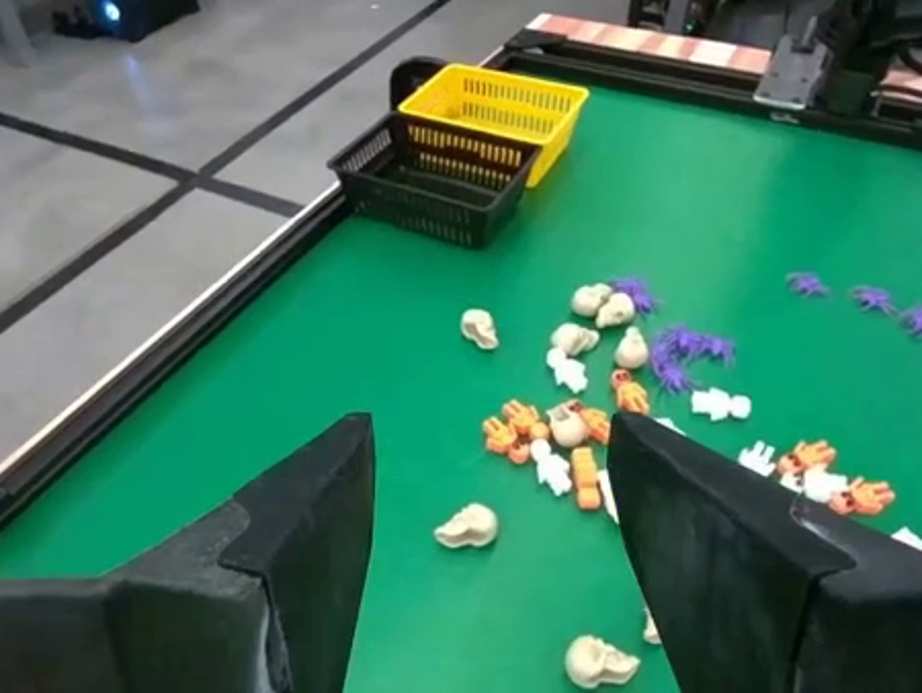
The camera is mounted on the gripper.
> To separate the cream skull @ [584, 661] from the gripper, is it good advice to move the cream skull toward the camera image's left?
No
> If the gripper sweeps from the far right of the camera view to the far left, does it pass the cream skull before or after passing its current position?
Before
